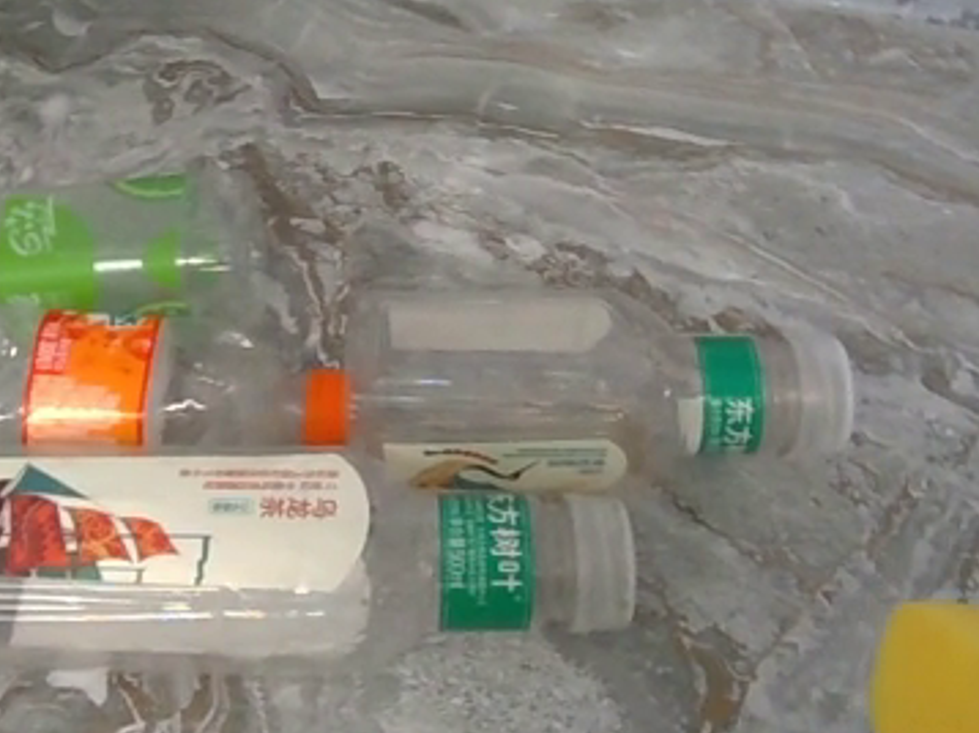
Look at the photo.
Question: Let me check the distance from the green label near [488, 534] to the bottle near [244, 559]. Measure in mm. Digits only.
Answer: 71

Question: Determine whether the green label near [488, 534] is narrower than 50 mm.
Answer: yes

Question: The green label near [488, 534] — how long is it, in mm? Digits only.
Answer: 38

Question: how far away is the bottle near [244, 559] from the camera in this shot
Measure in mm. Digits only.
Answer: 297

